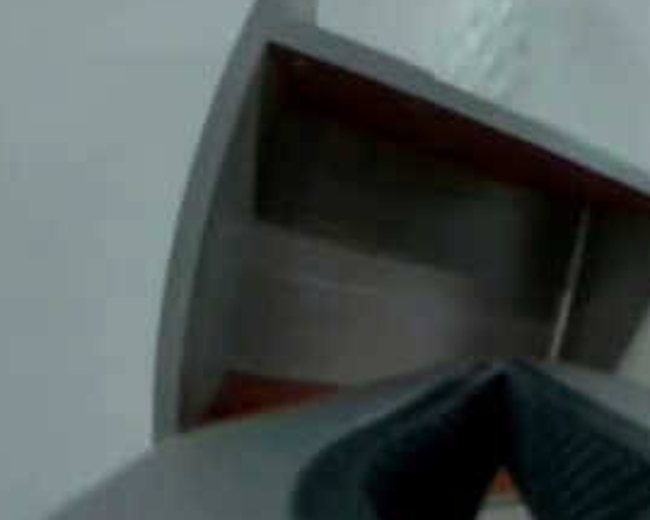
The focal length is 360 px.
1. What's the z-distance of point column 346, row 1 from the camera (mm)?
253mm
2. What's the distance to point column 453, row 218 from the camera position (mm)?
292mm
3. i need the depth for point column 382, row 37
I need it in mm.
259mm
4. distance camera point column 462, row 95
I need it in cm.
14.4cm
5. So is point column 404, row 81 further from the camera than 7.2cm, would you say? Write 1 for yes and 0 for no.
1
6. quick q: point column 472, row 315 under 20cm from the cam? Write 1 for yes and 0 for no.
0
